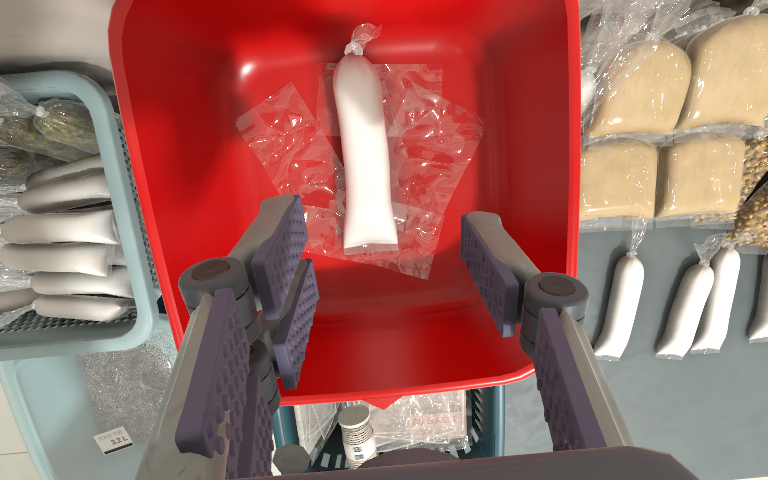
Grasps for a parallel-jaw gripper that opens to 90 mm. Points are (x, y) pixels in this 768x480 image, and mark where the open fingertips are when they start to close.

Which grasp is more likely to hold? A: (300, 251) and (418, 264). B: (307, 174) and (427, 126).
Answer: B

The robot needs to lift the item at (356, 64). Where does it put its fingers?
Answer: [[325, 158], [407, 155]]

